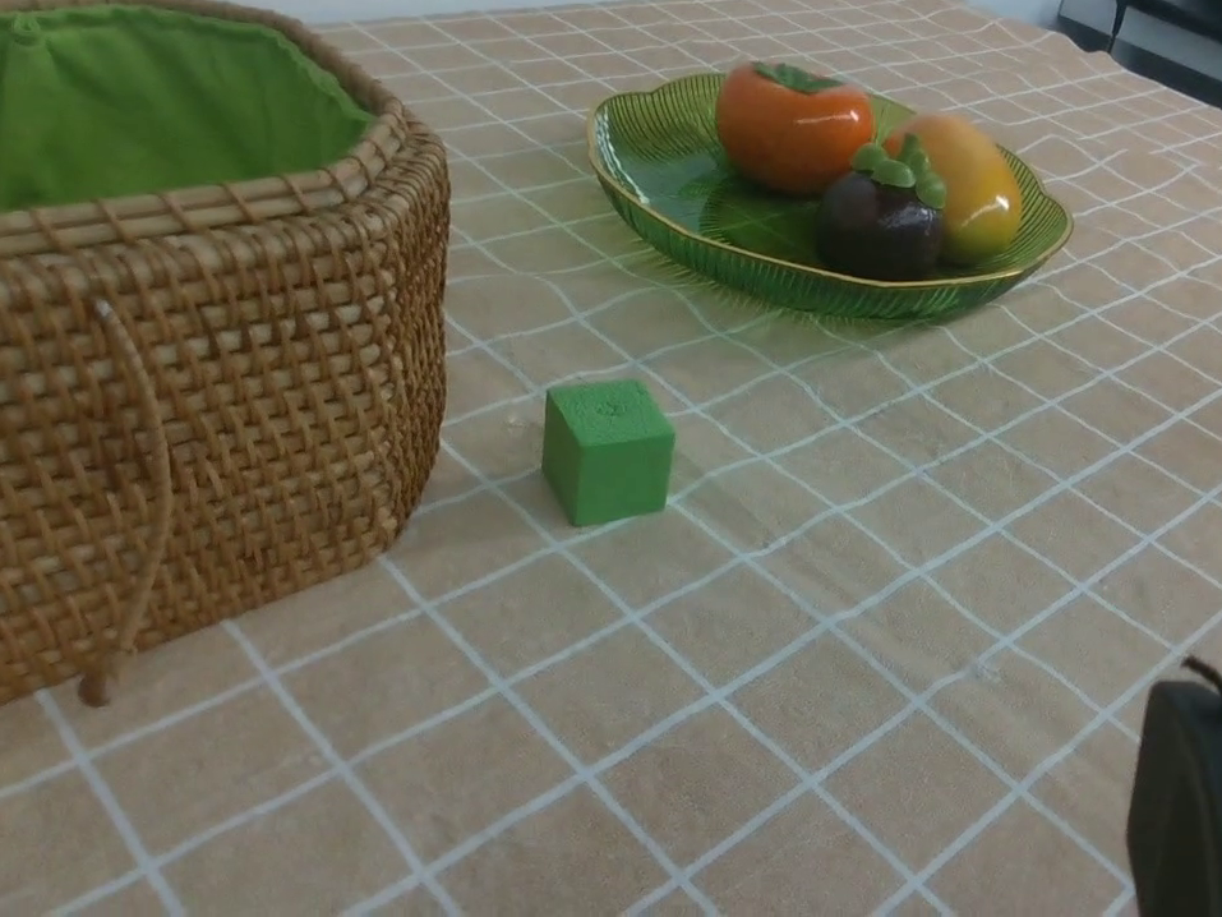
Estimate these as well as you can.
The real width of the eggplant seen at <879, 219> is roughly 2.4 inches.
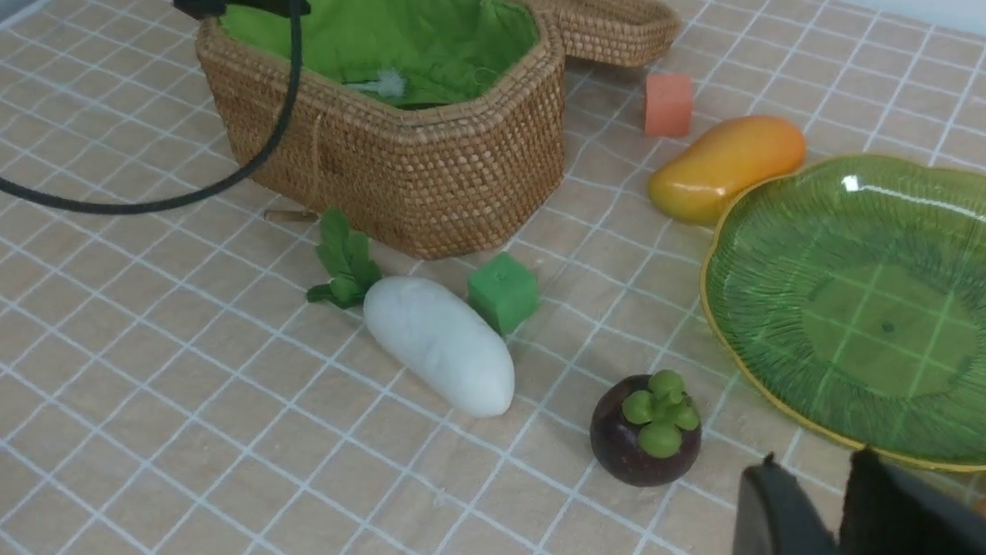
The real width of the mango is roughly 2.1 inches.
